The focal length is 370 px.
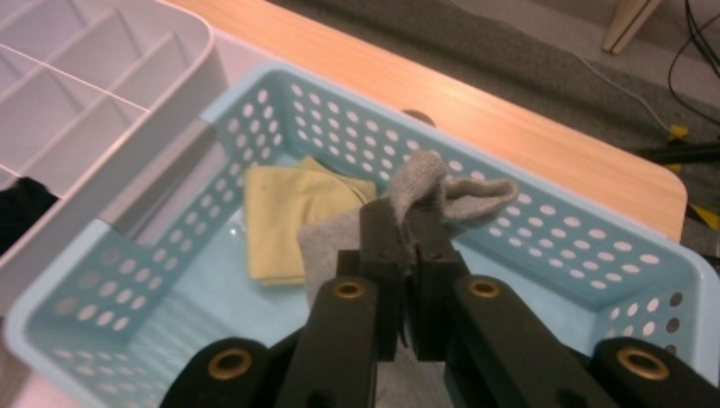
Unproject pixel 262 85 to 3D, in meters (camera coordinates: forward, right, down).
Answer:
(0.248, -0.065, -0.081)

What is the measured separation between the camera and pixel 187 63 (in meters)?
0.32

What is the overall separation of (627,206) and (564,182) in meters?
0.06

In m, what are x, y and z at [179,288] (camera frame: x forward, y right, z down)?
(0.258, -0.126, 0.058)

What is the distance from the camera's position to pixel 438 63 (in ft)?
4.33

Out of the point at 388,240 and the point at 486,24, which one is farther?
the point at 486,24

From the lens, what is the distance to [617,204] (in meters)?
0.33

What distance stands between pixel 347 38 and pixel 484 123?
7.02 inches

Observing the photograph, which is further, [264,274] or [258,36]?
[258,36]

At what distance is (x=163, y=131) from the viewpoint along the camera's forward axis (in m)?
0.25

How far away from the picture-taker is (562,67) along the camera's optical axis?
4.394 feet

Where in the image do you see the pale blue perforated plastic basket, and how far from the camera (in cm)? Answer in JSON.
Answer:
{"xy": [544, 228], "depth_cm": 23.2}

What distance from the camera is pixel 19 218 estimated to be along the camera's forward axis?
0.22 meters

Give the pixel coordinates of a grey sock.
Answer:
(442, 191)

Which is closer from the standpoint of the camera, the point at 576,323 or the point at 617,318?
the point at 617,318

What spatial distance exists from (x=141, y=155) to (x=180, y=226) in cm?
5.4

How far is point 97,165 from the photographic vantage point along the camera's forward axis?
21.3 centimetres

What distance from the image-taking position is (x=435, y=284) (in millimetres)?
77

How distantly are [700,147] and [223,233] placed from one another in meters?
1.21
